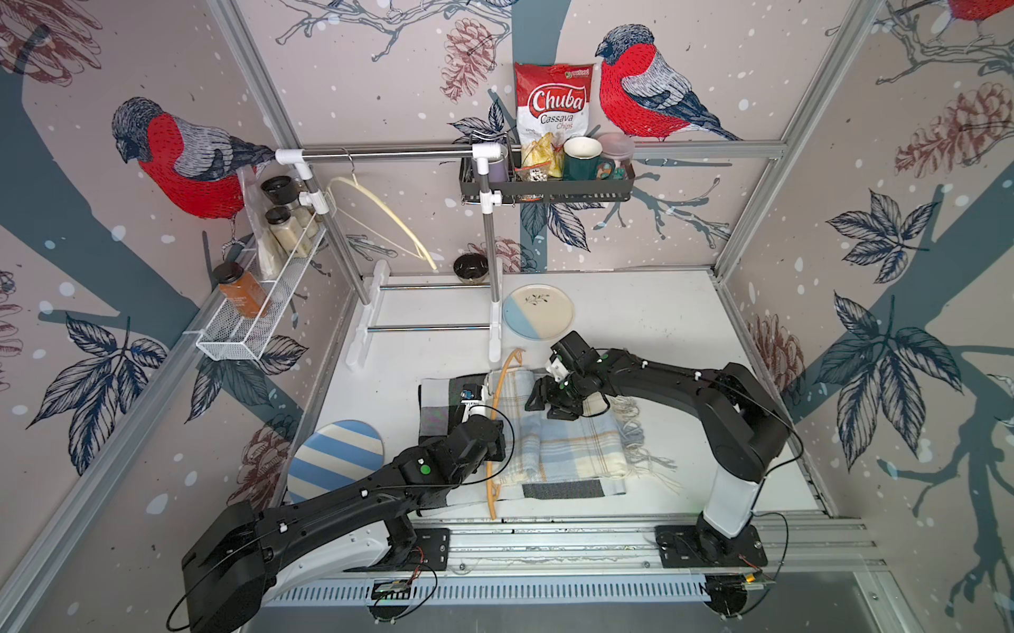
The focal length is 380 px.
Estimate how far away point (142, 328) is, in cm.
55.7
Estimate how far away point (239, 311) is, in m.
0.67
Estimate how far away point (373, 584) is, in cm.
71.4
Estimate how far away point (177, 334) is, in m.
0.64
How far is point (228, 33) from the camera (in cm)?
74.1
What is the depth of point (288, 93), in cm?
85.9
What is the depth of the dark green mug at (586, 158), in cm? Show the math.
Real size ≈ 10.9 cm
Endpoints: (562, 158), (611, 158)
Size in pixels = 611 - 562 = 49 px
Depth = focal length * real size / size in pixels = 380 * 10.9 / 49 = 84.5 cm
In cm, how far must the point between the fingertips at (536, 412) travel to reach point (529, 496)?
17.4
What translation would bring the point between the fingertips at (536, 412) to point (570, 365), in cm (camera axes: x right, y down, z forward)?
6.2, -12.8, -12.0
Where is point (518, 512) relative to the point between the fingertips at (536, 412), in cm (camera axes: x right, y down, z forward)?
-4.0, 18.2, -8.8
